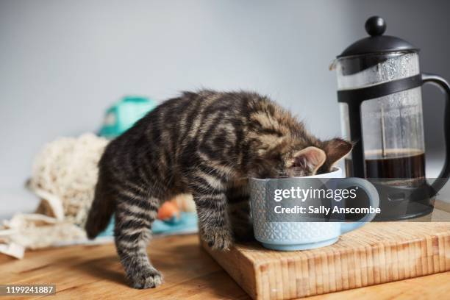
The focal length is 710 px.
Question: For the point at x=393, y=123 and the light blue ceramic mug, whose distance to the camera is larger?
(1) the point at x=393, y=123
(2) the light blue ceramic mug
Answer: (1) the point at x=393, y=123

Question: If I drew a straight line from the metal plunger rod seen at x=383, y=133 to the point at x=212, y=191, how long would it be?
(1) 0.210 meters
(2) 0.149 meters
Answer: (1) 0.210 meters

Question: Along the viewing direction, how far away is the tabby kitten?
(1) 0.284 meters
(2) 0.179 meters
(3) 0.711 meters
(4) 0.449 meters
Answer: (3) 0.711 meters

Question: Does the black plastic lid of french press sit beyond the 0.9 meters mark from the camera?
(1) Yes
(2) No
Answer: (2) No

Question: Could you estimate how far the metal plunger rod is from the camera?
(1) 0.782 meters
(2) 1.294 meters
(3) 0.473 meters
(4) 0.286 meters
Answer: (1) 0.782 meters

Question: How far back from the lens is the glass carafe?
(1) 0.780 meters
(2) 1.228 meters
(3) 0.496 meters
Answer: (1) 0.780 meters

